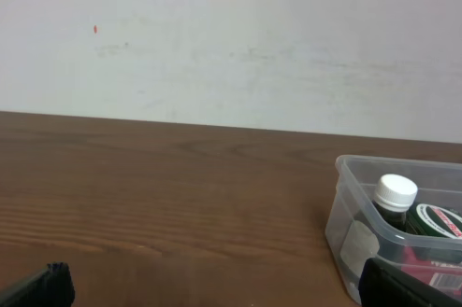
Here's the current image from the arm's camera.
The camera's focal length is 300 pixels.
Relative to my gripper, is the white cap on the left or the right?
right

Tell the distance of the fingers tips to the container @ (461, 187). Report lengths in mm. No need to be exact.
about 367 millimetres

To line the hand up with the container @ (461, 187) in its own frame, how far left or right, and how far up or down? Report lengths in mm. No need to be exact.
right 279 millimetres / down 92 millimetres

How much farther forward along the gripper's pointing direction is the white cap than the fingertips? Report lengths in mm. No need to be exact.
about 147 millimetres

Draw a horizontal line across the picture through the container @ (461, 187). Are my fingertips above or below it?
below

